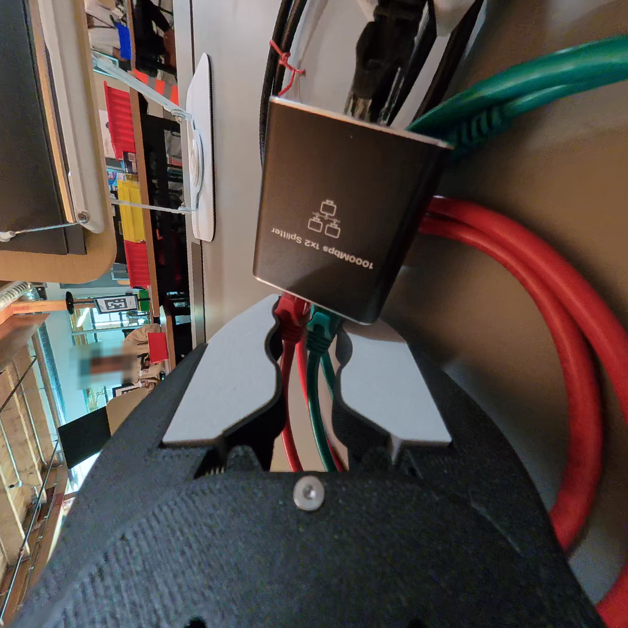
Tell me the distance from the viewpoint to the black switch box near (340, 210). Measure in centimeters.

7.7 centimeters

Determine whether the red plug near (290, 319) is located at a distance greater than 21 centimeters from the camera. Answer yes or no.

No

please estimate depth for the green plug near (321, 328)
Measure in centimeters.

10.9 centimeters

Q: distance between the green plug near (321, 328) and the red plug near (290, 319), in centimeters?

1.4 centimeters

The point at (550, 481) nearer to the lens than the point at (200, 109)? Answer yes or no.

Yes

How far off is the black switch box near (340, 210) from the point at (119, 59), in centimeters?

537.5 centimeters

